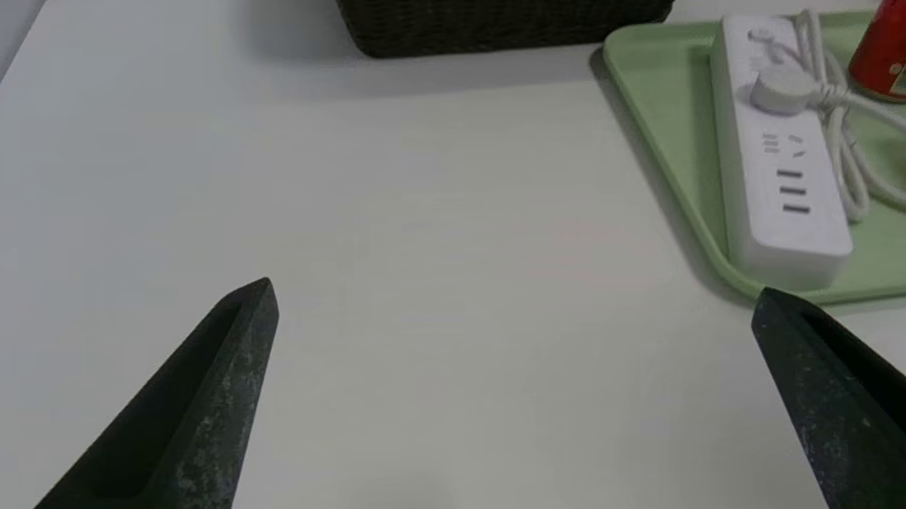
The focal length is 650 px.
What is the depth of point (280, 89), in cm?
44.9
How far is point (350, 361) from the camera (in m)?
0.304
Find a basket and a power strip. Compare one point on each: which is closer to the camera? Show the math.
Basket: at (422, 6), depth: about 42.5 cm
Power strip: at (790, 246), depth: about 30.2 cm
Depths: 30.2 < 42.5
Answer: power strip
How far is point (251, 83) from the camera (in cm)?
45.2
